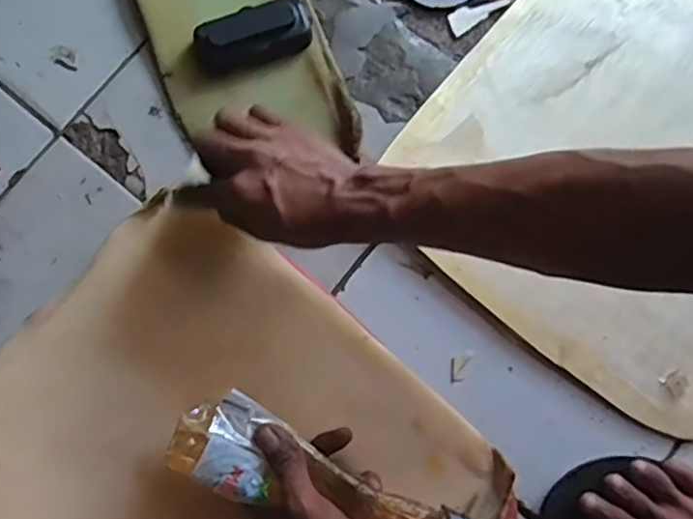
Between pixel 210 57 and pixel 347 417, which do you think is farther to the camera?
pixel 210 57

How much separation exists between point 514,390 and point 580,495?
0.091m

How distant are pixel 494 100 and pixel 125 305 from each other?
0.372m

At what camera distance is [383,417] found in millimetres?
502

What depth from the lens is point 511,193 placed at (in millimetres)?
366

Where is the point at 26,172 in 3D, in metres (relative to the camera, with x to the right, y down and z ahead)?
(-0.304, -0.082, 0.566)

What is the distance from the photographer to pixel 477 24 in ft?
2.050

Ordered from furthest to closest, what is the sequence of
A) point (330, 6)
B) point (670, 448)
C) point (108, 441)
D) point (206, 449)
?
1. point (330, 6)
2. point (670, 448)
3. point (108, 441)
4. point (206, 449)

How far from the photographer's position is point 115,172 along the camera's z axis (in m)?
0.567

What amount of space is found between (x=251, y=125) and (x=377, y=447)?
0.267m

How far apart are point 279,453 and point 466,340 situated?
20.4 centimetres

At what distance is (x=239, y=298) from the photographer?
506mm

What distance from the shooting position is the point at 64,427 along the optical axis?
480 millimetres

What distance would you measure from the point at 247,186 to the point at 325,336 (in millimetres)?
146

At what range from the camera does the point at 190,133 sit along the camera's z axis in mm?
574

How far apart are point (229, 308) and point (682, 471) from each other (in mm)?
378

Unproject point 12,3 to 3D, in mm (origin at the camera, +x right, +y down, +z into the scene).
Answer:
(-335, -256, 596)

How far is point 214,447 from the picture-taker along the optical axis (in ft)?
1.379

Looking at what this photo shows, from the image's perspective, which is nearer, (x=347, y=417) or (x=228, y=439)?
(x=228, y=439)

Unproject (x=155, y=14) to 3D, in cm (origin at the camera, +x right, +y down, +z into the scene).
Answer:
(-18.3, -23.3, 58.2)

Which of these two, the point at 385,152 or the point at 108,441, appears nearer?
the point at 108,441

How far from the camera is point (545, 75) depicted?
59.5 centimetres

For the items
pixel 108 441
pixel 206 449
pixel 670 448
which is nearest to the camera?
pixel 206 449
